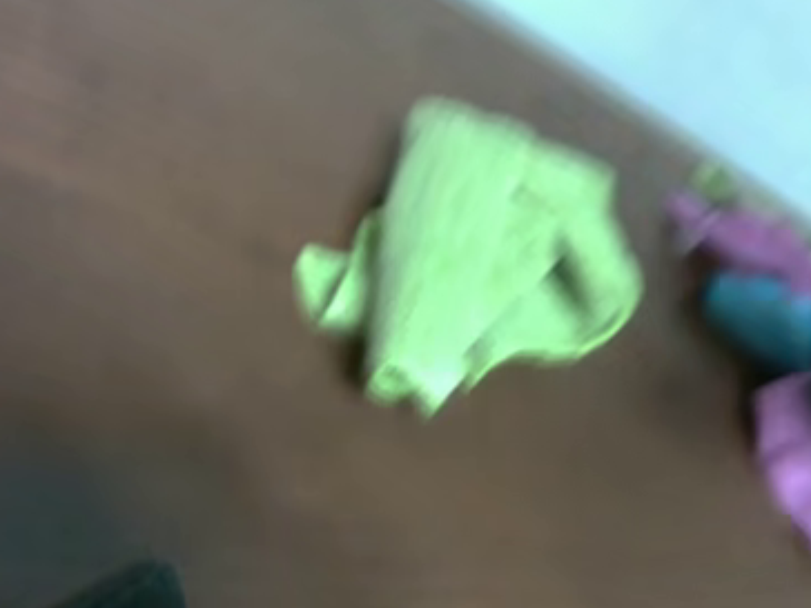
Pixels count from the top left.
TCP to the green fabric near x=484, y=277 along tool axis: 0.23 meters
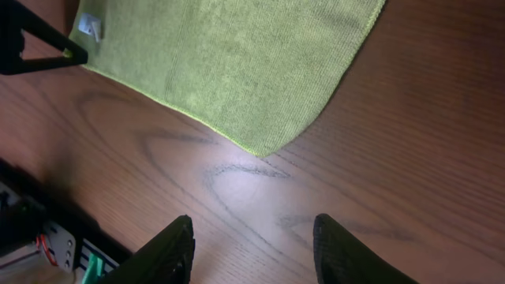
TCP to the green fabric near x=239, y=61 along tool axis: 0.18 meters
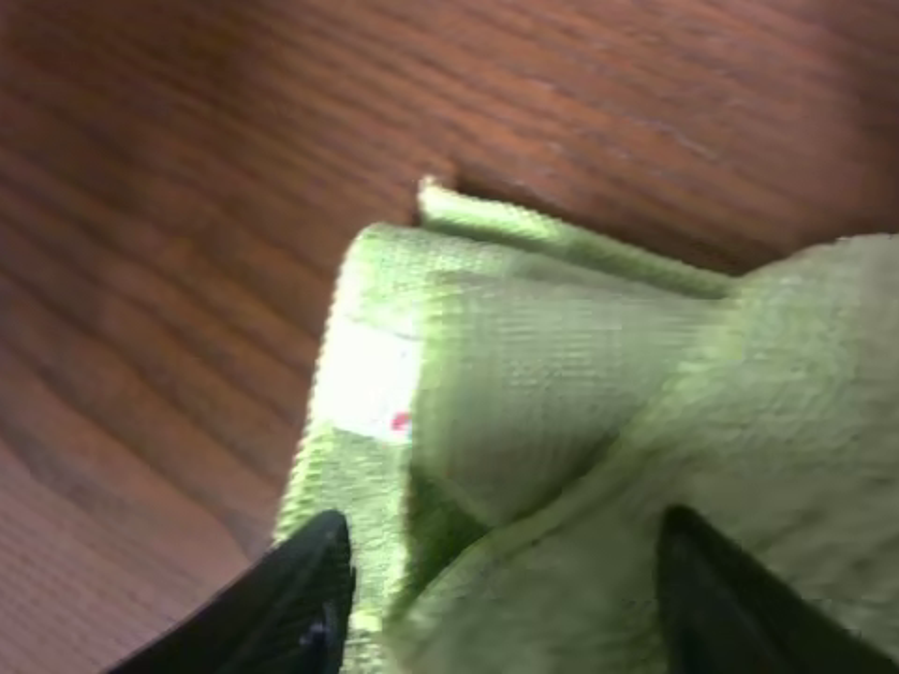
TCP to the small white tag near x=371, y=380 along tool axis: 0.03 meters
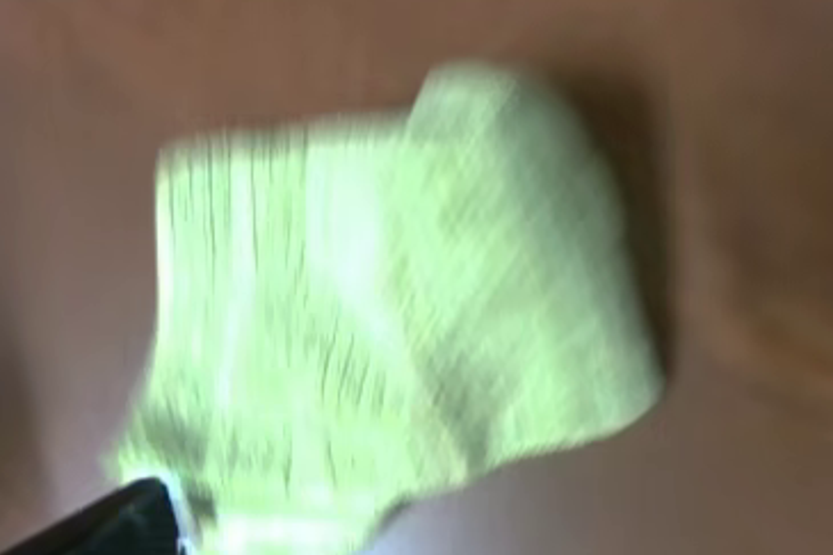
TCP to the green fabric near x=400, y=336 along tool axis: 0.16 meters
